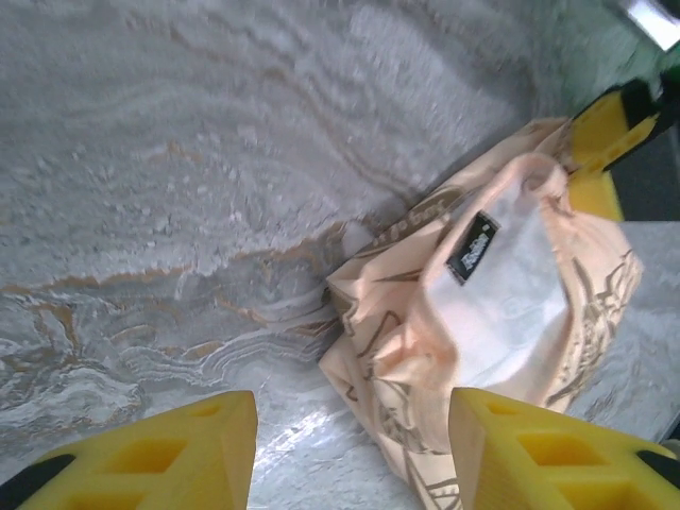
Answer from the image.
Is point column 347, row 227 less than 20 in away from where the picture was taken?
Yes.
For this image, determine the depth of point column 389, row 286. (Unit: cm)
Roughly 19.9 cm.
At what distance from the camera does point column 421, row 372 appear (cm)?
Maybe 17.7 cm.
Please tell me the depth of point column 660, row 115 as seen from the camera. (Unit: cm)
22.1 cm.
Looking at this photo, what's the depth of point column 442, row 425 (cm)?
I'd estimate 17.4 cm.
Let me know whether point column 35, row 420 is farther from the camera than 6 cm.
Yes.
